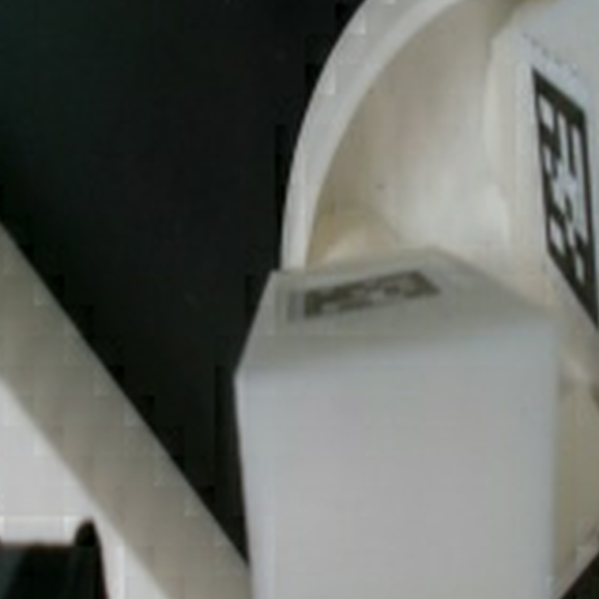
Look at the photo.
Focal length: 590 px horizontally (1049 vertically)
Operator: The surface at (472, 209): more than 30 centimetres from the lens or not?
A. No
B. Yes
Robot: A
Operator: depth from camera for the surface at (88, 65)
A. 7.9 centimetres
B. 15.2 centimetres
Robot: B
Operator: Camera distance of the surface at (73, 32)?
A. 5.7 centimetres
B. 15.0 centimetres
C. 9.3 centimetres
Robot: B
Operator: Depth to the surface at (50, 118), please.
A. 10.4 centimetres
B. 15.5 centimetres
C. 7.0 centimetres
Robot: B
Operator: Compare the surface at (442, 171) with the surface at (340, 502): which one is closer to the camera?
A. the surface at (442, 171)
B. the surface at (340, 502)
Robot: B
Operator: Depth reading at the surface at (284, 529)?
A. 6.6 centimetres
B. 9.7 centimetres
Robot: A
